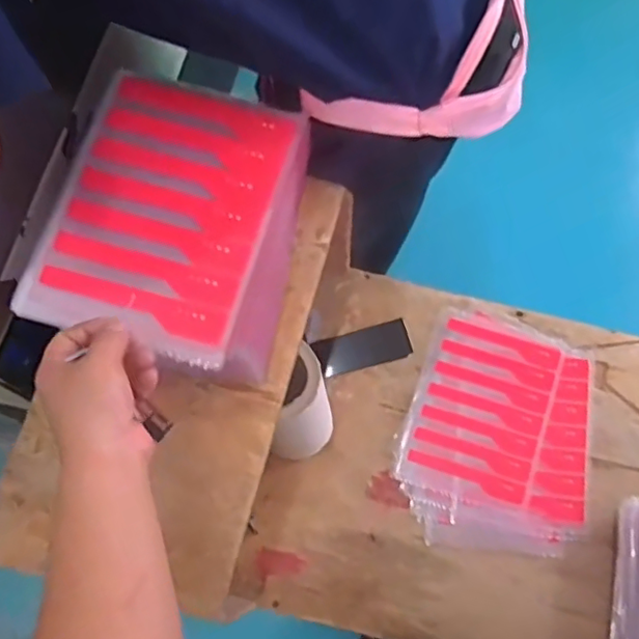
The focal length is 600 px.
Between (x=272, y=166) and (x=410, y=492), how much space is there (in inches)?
17.56

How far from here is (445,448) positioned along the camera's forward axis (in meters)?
0.785

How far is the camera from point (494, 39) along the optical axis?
604 millimetres

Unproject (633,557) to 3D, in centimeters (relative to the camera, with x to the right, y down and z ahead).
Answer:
(38.7, 29.3, 67.9)

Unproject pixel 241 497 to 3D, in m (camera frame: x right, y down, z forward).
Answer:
(-0.078, 0.181, 0.587)

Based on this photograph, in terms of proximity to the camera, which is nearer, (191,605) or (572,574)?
(191,605)

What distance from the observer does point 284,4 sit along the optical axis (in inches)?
19.66

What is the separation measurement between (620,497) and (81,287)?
0.690 m

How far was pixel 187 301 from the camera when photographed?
536 millimetres

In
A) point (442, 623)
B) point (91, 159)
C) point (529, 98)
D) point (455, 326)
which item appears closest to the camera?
point (91, 159)

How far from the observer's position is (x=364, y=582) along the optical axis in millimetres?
728

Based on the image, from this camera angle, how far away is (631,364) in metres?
0.828

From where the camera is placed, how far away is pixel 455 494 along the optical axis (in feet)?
2.511

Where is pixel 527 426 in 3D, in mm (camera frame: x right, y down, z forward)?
(285, 149, 788)

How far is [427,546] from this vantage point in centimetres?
74.4

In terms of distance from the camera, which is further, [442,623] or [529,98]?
[529,98]

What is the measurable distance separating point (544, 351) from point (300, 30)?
52.9 centimetres

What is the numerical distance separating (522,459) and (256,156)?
0.506 m

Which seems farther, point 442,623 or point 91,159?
point 442,623

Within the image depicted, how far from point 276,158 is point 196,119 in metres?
0.086

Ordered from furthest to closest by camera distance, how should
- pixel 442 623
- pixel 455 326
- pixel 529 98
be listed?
pixel 529 98, pixel 455 326, pixel 442 623

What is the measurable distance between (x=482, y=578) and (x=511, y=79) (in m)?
0.578

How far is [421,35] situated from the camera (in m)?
0.567
